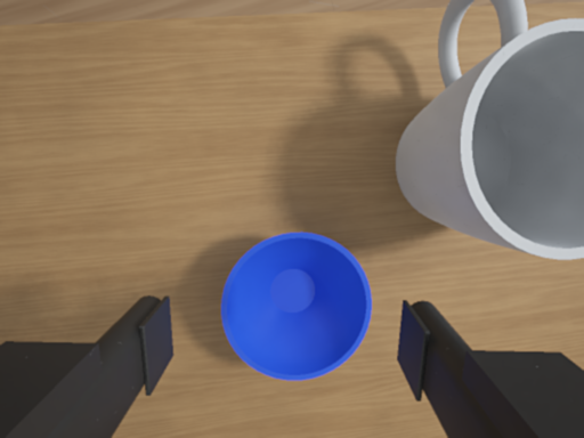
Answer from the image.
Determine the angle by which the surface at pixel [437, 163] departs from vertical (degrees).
3°
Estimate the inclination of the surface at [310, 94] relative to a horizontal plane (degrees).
0°
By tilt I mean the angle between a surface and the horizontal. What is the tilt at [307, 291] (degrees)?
0°
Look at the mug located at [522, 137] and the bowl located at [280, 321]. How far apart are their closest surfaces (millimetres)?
49 mm
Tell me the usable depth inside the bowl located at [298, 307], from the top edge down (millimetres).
32 mm
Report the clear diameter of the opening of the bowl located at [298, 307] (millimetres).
78 mm
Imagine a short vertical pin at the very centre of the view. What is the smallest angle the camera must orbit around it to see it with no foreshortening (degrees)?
84°
